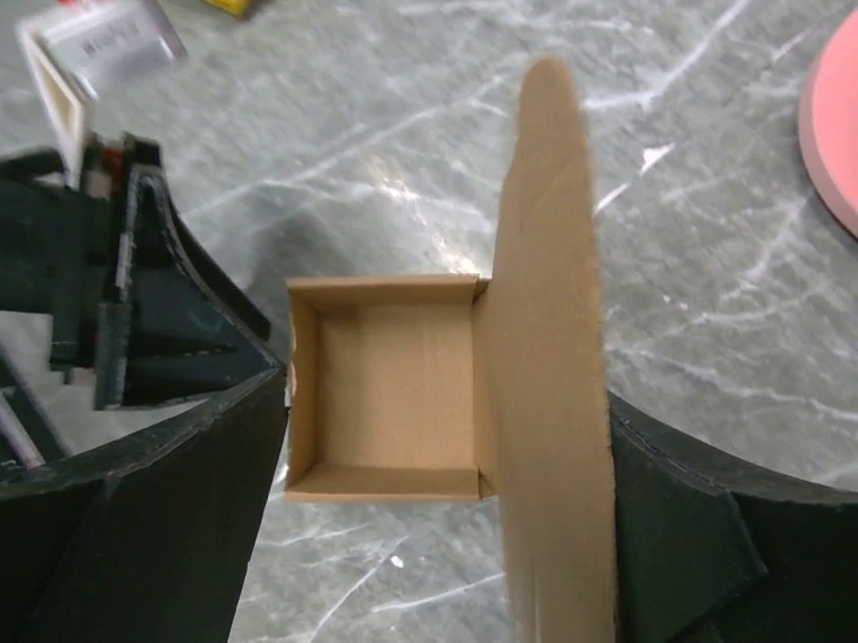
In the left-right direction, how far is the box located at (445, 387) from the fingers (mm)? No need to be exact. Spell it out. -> right by nine millimetres
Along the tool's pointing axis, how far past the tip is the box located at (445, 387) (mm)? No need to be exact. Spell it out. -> ninety-four millimetres
